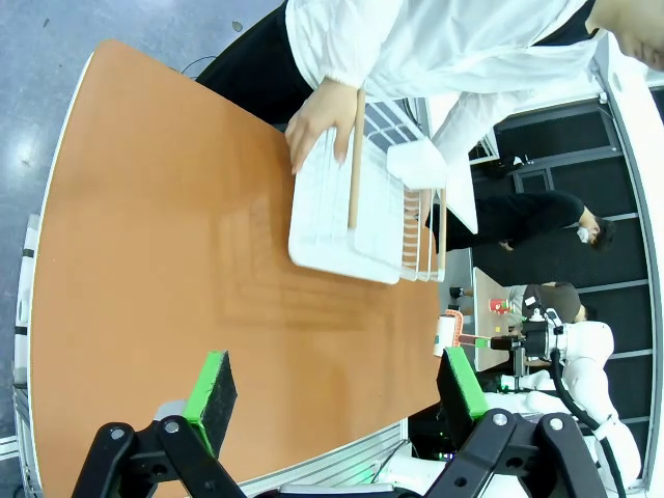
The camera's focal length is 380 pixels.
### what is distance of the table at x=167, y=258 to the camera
444 mm

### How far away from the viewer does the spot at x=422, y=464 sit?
994 mm

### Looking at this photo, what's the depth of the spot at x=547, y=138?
3346 mm

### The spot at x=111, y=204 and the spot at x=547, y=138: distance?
4042 mm

